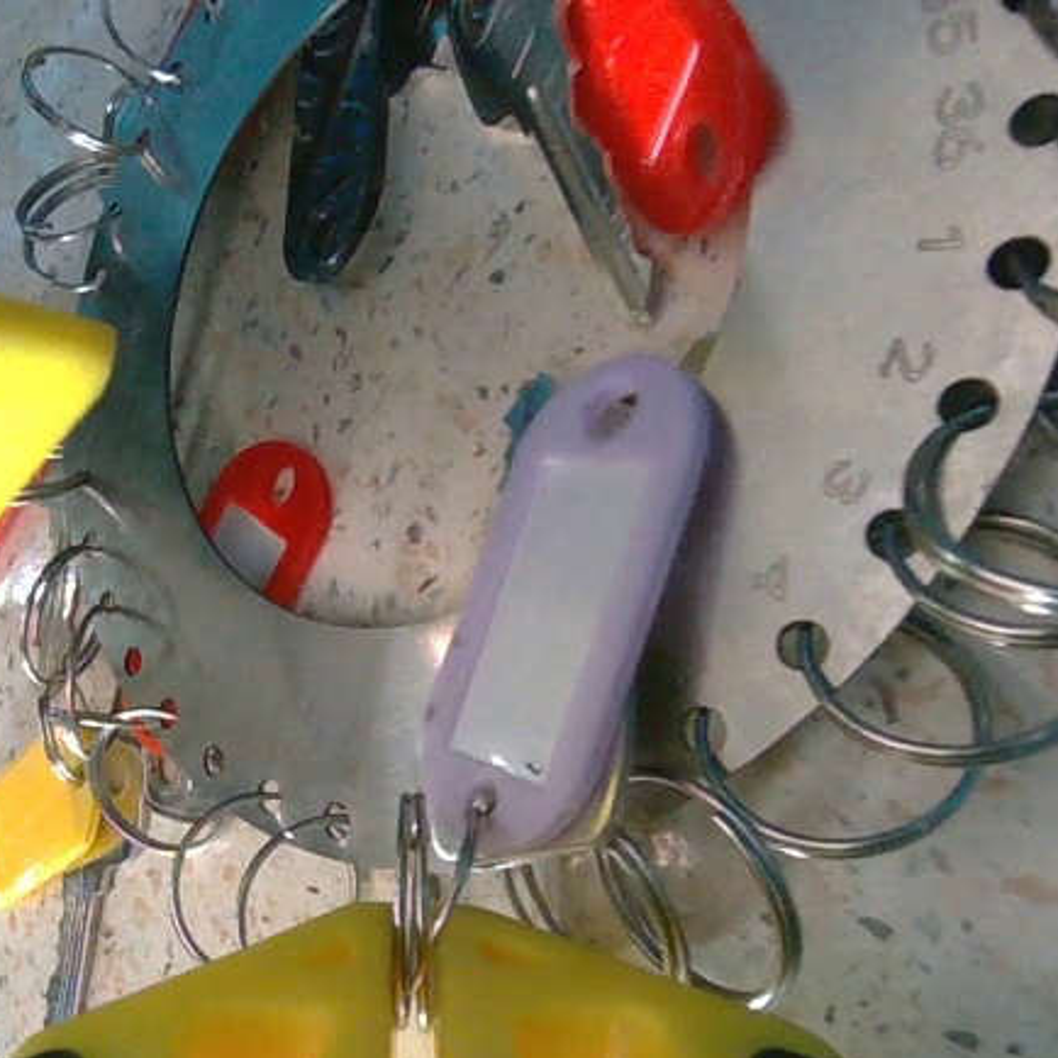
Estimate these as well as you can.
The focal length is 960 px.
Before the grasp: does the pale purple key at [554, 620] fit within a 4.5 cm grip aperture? Yes.
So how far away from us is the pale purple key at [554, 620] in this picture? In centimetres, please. It's roughly 9.0 cm from the lens.
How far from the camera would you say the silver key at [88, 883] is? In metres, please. 0.153 m or so.
